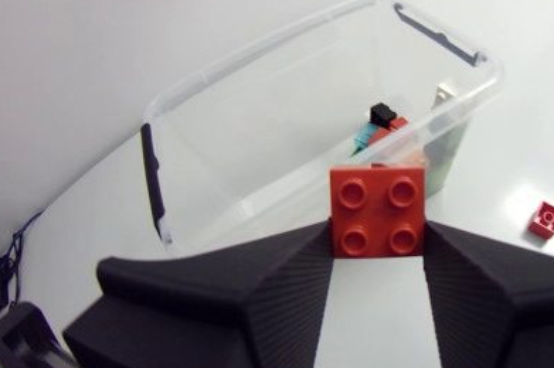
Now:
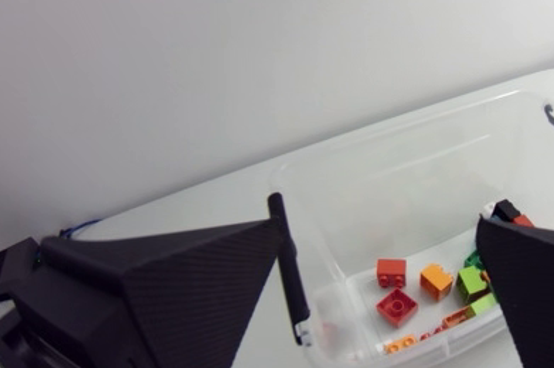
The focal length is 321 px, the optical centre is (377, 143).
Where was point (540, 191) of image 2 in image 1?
[408, 89]
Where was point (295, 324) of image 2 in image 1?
[157, 224]
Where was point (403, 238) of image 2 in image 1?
[287, 153]
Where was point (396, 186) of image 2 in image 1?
[259, 101]
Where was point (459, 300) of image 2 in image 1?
hidden
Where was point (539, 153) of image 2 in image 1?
[398, 51]
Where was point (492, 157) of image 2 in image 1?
[353, 62]
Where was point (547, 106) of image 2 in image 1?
[396, 5]
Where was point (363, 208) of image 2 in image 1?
[234, 128]
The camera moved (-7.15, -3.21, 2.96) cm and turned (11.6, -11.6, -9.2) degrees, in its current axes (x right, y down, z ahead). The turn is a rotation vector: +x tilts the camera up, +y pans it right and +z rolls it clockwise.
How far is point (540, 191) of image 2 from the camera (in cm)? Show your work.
Same point in image 1: (408, 89)
Lens distortion: too large to triangulate
Estimated depth ≈ 33.1 cm
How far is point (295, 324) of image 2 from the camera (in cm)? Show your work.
Same point in image 1: (157, 224)
Lens distortion: too large to triangulate
Estimated depth ≈ 15.4 cm
